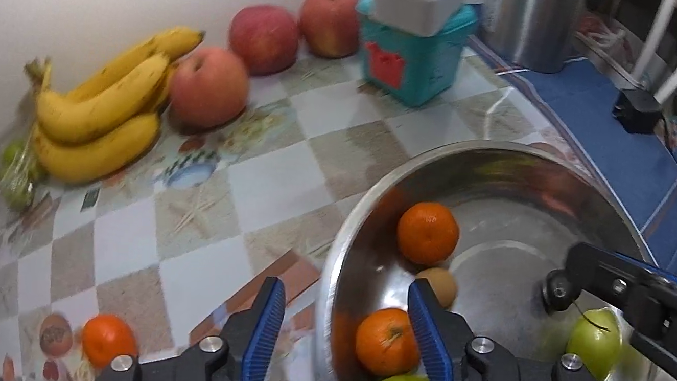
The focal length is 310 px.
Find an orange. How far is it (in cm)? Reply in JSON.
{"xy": [427, 228], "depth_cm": 17.2}
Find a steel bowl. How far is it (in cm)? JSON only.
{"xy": [520, 204], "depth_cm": 20.5}
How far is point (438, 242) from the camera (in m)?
0.170
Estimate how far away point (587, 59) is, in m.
0.330
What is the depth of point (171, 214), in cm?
21.4
